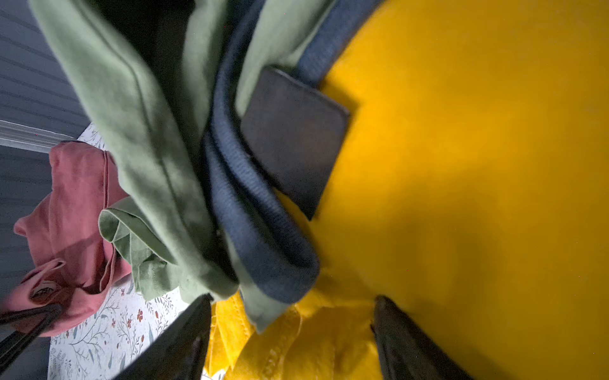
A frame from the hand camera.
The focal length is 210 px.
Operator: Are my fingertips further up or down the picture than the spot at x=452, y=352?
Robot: Up
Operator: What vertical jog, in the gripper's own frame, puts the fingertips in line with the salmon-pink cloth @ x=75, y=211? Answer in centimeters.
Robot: Down 9.5 cm
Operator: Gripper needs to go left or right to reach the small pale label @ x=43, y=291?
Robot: Left
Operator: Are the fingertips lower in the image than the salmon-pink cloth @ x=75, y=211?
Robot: Yes
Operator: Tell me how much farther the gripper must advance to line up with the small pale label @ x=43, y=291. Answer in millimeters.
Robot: 137 mm
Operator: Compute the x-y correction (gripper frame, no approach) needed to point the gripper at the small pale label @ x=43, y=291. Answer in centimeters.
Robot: Left 33.5 cm, down 16.2 cm
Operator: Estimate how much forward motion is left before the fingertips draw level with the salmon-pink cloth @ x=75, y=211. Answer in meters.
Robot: 0.220 m
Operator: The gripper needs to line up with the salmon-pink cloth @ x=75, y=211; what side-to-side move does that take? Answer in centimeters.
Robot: Left 33.5 cm
